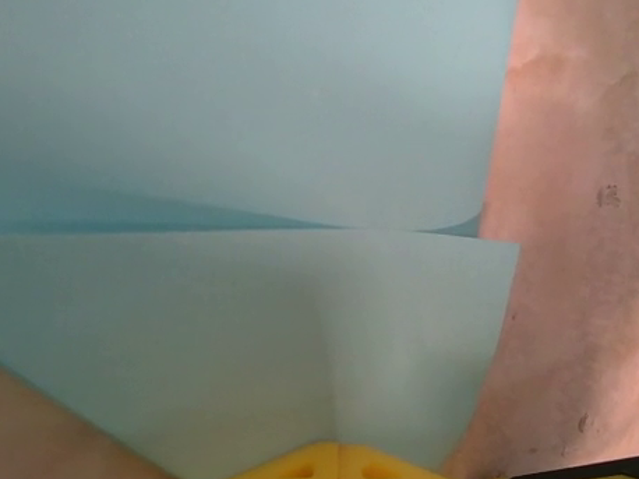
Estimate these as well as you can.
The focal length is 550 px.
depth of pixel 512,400 0.130 metres.
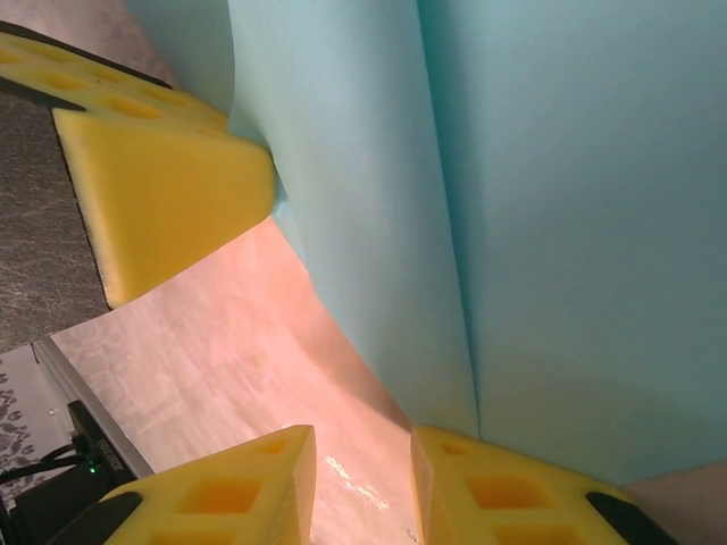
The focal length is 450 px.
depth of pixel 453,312 0.078 metres.
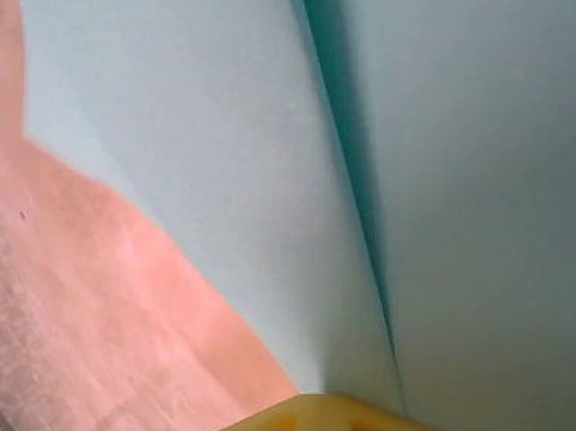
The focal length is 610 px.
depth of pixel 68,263 0.166 metres.
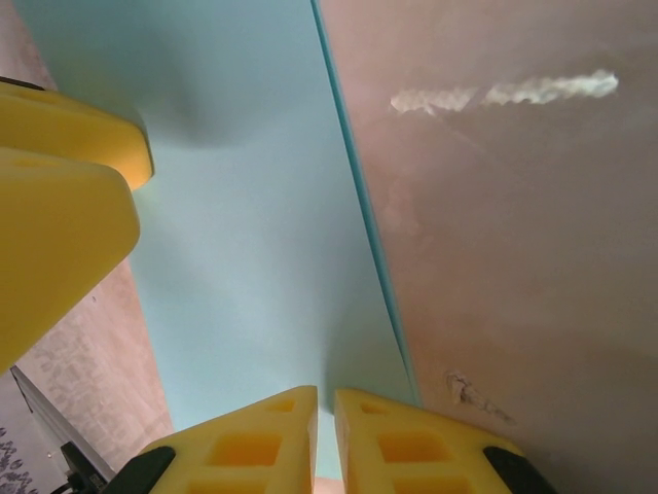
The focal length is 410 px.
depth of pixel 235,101 0.078 metres.
